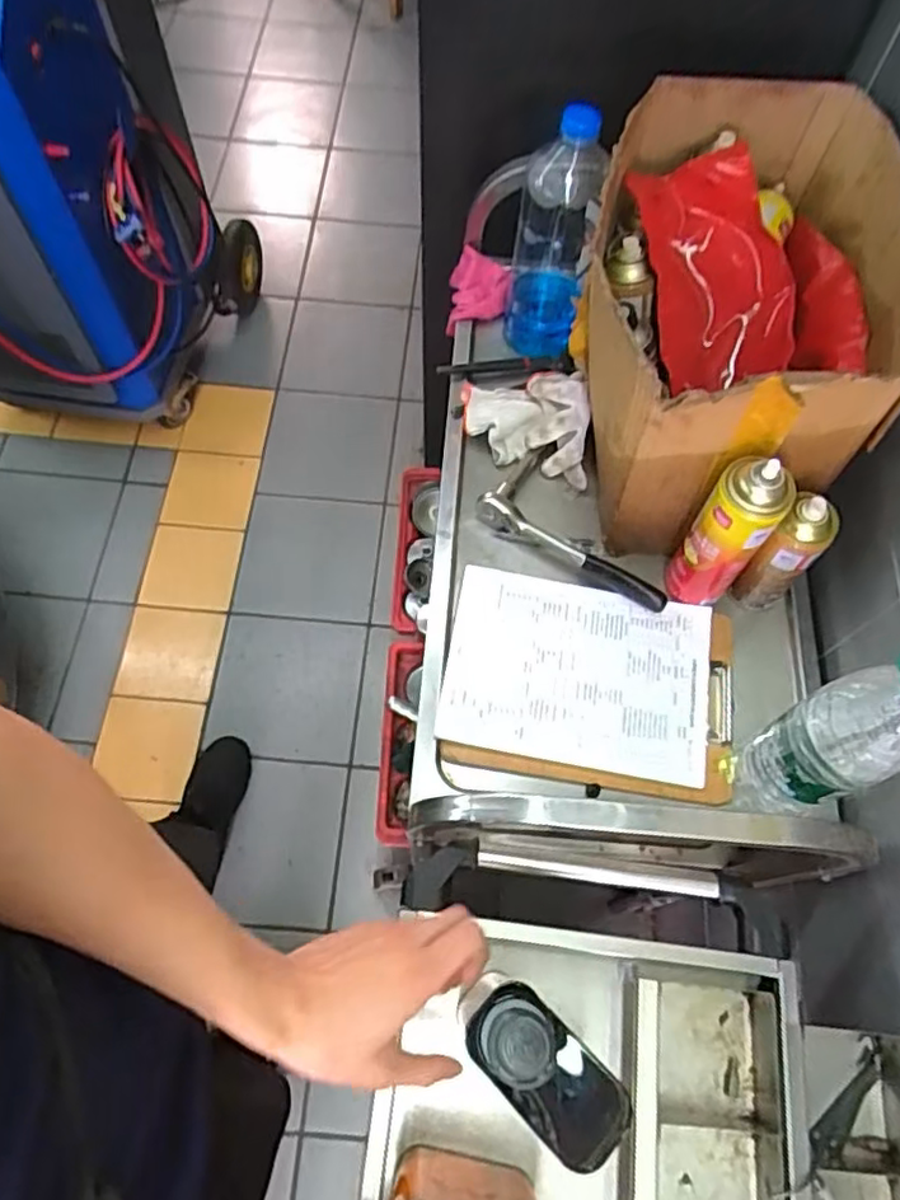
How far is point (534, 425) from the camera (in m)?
0.93
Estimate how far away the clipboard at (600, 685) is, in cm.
84.9
